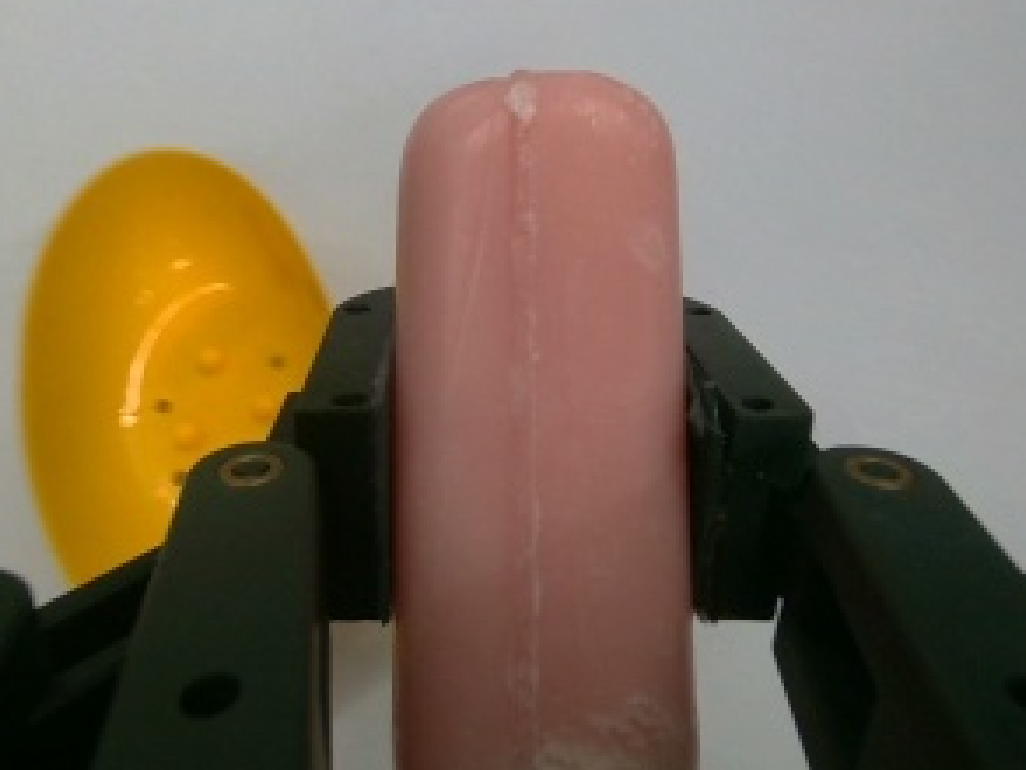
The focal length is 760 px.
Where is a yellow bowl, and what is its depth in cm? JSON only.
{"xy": [166, 379], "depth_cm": 19.9}
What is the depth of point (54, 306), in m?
0.18
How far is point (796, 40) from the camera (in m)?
0.27
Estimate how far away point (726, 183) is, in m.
0.25
